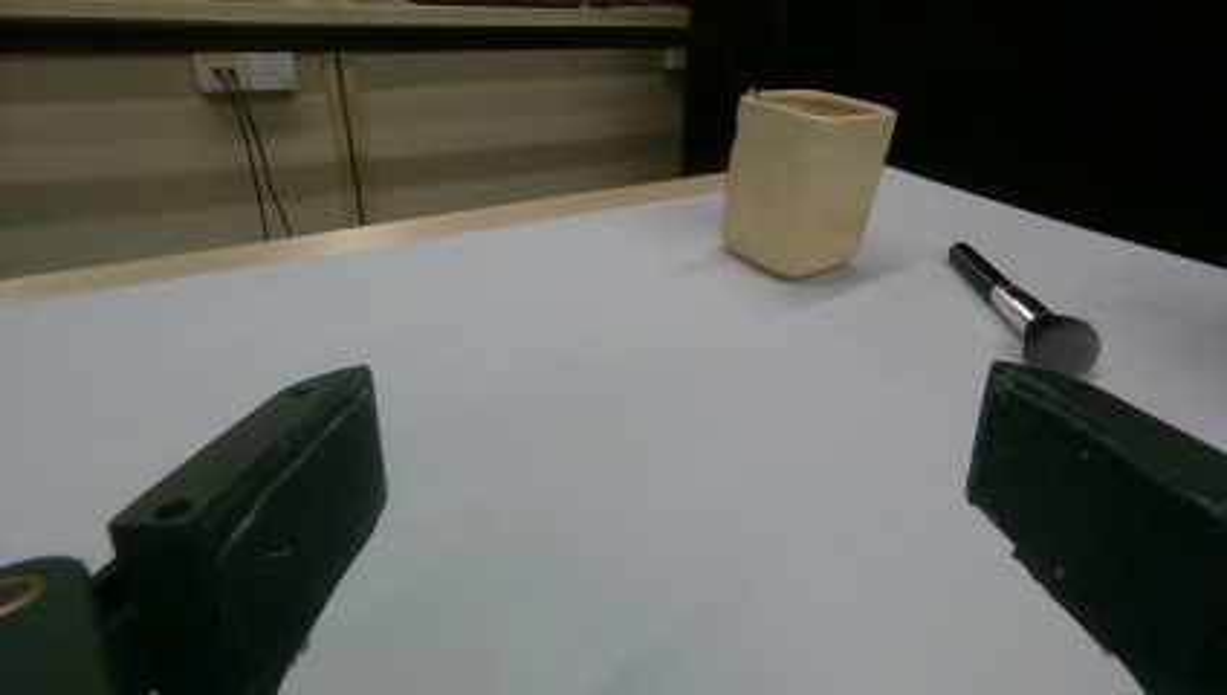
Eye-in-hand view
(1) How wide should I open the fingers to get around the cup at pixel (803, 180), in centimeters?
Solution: 9.8 cm.
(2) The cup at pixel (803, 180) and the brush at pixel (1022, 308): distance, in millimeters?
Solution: 155 mm.
